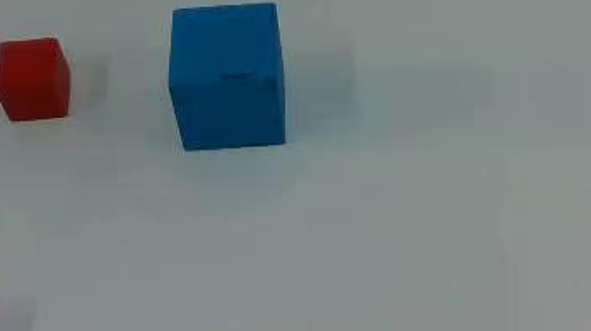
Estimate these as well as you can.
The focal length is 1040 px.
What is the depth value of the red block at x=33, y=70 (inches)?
Roughly 19.9 inches
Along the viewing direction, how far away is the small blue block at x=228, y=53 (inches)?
Roughly 18.6 inches
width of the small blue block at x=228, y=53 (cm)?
Roughly 5.1 centimeters
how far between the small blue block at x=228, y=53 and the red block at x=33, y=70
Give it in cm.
Roughly 10.2 centimeters
